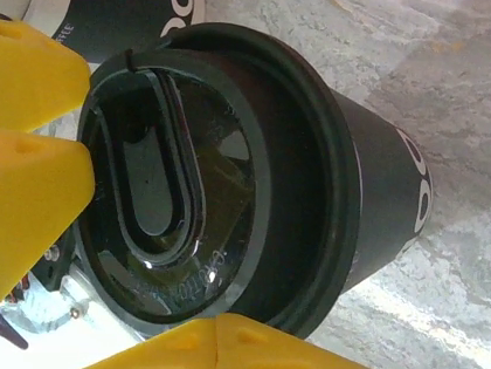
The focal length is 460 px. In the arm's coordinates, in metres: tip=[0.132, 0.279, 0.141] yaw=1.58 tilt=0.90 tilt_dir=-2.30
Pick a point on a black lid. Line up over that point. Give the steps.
Black lid: pixel (219, 211)
Spot straight below the gripper: (429, 273)
Error right in the picture ≈ -0.010 m
Error up in the picture ≈ 0.026 m
Picture right, in the arm's axes = (cos(yaw), sin(yaw)) = (cos(1.58), sin(1.58)) = (-0.009, 1.000)
Picture up, in the arm's axes = (-sin(yaw), cos(yaw)) = (-1.000, -0.009)
Move = error right × picture right + error up × picture up = -0.010 × (-0.009, 1.000) + 0.026 × (-1.000, -0.009) = (-0.026, -0.010) m
New position = tip + move = (0.132, 0.279) + (-0.026, -0.010) = (0.106, 0.269) m
Distance to move = √((-0.026)² + (-0.010)²) = 0.028 m
Already lined up (within 0.02 m)? 0.028 ≥ 0.02, so no
